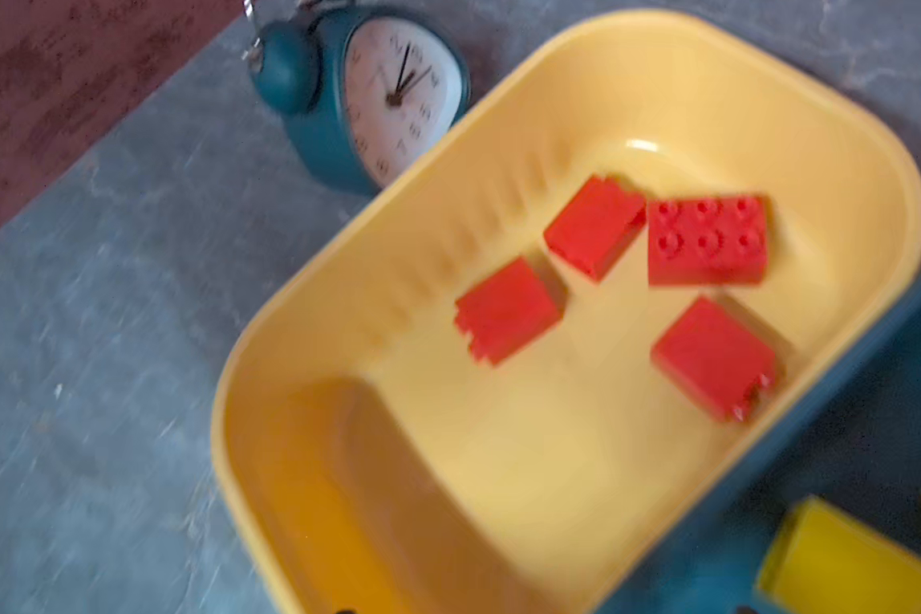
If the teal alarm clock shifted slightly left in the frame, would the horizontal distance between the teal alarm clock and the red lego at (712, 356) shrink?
no
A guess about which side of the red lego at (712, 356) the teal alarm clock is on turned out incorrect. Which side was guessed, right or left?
right
